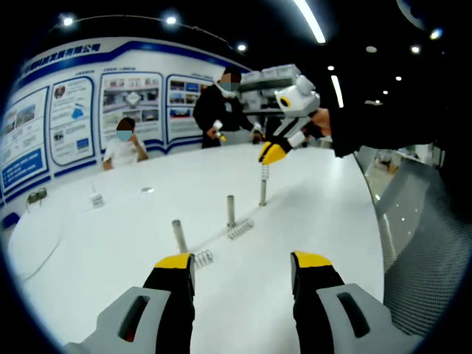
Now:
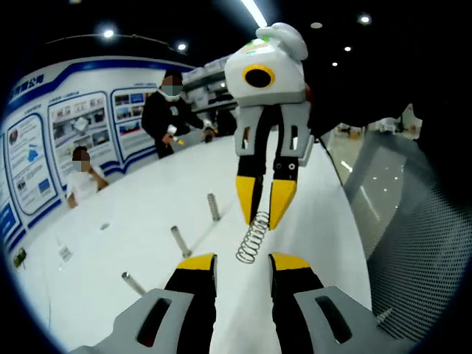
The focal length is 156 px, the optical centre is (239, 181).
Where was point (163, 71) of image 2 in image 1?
[222, 68]
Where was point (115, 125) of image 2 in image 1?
[166, 107]
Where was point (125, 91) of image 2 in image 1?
[182, 78]
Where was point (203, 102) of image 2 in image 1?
[256, 106]
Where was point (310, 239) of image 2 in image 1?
[339, 235]
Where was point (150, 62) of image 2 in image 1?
[209, 56]
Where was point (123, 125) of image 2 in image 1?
[174, 109]
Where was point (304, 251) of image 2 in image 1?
[334, 243]
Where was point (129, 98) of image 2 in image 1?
[184, 85]
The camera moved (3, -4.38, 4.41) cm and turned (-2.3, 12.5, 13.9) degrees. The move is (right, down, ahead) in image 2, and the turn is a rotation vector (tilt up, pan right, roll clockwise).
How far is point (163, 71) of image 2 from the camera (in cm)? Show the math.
Match in image 1: (222, 68)
Lens distortion: too large to triangulate
Depth ≈ 214.3 cm
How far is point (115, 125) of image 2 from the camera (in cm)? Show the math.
Match in image 1: (166, 107)
Lens distortion: too large to triangulate
Depth ≈ 157.0 cm
